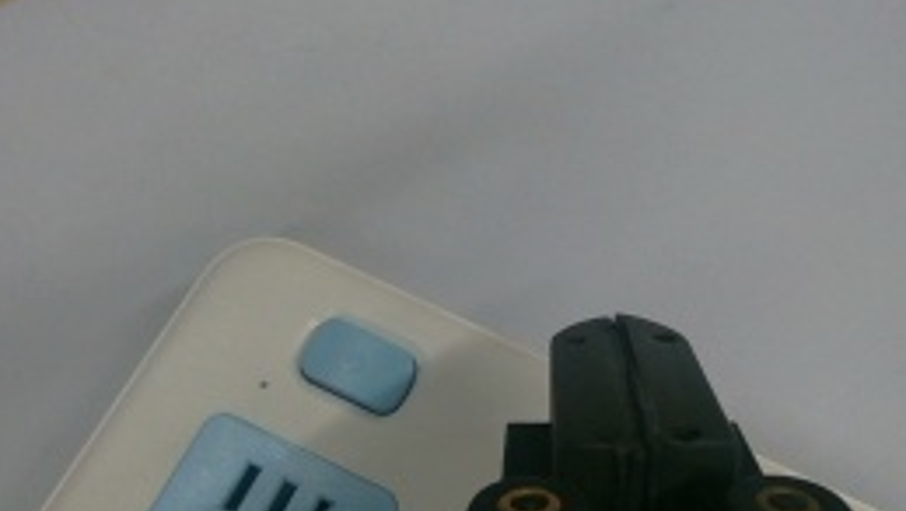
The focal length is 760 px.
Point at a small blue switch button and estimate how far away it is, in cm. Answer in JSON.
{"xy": [358, 365], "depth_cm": 12.4}
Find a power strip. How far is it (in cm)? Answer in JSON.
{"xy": [281, 467], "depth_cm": 11.8}
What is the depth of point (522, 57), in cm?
18.4
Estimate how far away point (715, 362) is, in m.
0.162
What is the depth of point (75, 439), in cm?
14.5
